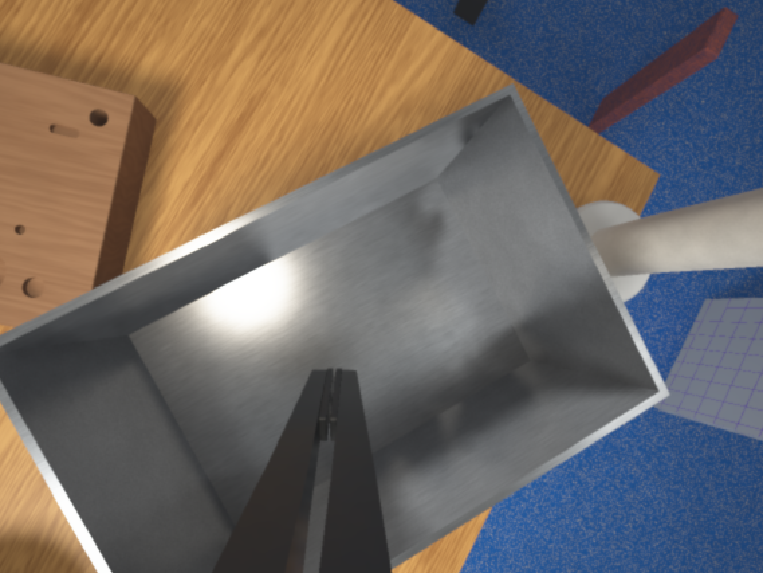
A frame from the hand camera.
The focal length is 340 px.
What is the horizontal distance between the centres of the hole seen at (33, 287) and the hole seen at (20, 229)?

~4 cm

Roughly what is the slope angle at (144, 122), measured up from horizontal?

~90°

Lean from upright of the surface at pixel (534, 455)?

~0°

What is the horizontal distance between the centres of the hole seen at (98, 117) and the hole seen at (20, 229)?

~9 cm

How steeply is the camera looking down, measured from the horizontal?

~79°

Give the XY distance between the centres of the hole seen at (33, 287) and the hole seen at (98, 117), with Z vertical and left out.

~13 cm

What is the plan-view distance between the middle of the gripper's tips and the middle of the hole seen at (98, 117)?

~23 cm

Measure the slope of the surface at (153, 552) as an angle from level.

~90°

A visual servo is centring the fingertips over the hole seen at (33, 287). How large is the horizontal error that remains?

~21 cm

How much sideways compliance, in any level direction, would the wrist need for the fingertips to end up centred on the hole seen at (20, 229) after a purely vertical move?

~23 cm

